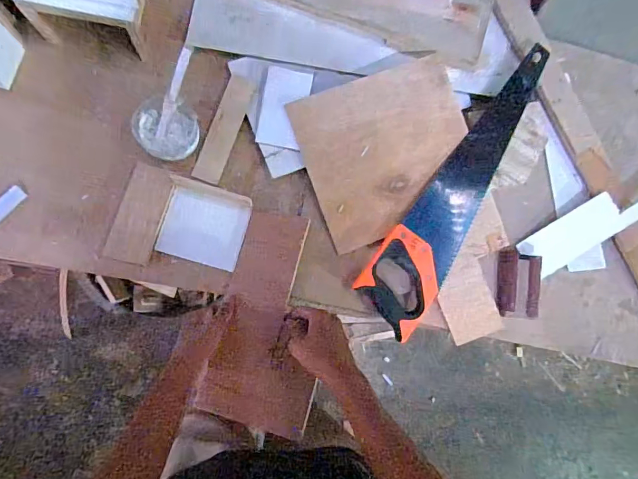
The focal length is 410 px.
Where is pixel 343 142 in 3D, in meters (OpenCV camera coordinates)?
(0.039, -0.152, 0.644)

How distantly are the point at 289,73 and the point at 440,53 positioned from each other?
0.797 ft

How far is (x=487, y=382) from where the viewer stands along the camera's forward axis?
2.042ft

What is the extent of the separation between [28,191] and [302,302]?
437 mm

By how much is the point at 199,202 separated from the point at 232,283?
0.435 ft

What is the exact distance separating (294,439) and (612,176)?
0.678 m

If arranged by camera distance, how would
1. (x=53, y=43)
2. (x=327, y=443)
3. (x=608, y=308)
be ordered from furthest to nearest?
(x=608, y=308) → (x=53, y=43) → (x=327, y=443)

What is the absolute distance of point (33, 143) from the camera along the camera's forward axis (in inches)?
24.30

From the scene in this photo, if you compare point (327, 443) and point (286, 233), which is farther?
point (286, 233)

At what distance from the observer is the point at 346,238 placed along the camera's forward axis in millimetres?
637

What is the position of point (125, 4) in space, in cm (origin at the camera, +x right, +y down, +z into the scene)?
(-25.0, -30.4, 52.9)

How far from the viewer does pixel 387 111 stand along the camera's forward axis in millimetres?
641

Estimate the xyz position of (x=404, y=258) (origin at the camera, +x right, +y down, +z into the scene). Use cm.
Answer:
(13.1, 2.9, 62.5)

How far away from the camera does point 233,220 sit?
62.6cm

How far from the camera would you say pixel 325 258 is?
25.04 inches

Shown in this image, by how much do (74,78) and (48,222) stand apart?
22.7cm

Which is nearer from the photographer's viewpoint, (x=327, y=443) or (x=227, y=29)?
(x=327, y=443)

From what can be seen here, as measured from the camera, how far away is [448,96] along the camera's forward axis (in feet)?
2.140

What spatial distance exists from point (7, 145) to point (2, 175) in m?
0.050

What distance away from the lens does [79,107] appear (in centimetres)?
63.3

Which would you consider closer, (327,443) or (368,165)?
(327,443)

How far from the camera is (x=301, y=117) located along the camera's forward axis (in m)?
0.644

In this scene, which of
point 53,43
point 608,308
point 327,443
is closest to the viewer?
point 327,443
